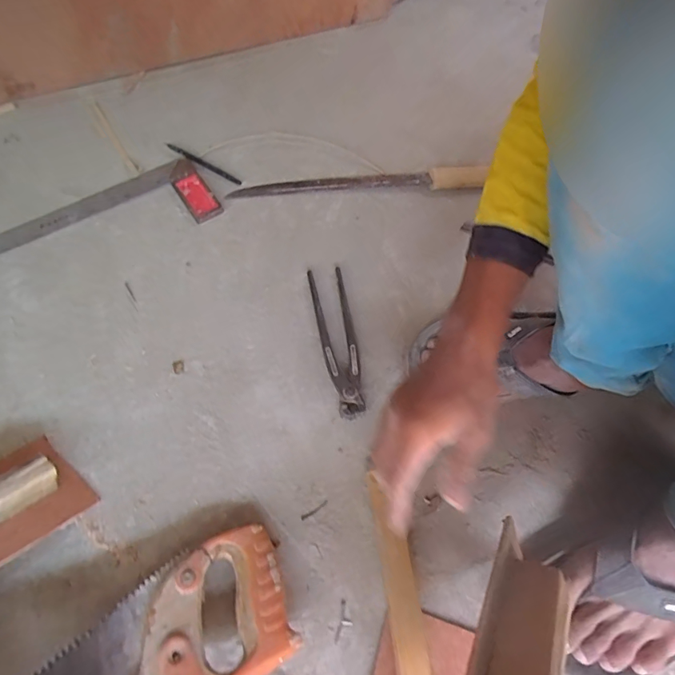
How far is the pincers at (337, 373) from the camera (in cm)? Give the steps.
Edge pixels: (311, 270), (342, 416)
Actual span ≈ 17.2 cm
Span in pixels = √((342 - 311)² + (416 - 270)²) = 149 px
Focal length ≈ 450 px
Distance = focal length × actual span / span in pixels = 450 × 17.2 / 149 = 51.9 cm
